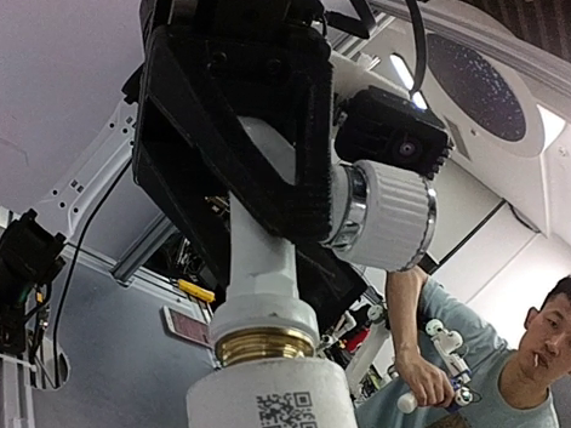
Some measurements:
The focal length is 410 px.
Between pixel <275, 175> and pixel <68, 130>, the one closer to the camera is pixel <275, 175>.
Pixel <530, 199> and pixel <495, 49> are 408.3 centimetres apart.
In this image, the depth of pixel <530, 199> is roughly 383.1 centimetres.
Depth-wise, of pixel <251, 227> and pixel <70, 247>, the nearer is pixel <251, 227>.
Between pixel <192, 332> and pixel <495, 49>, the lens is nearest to pixel <495, 49>.
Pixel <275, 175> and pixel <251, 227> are 1.5 centimetres apart.
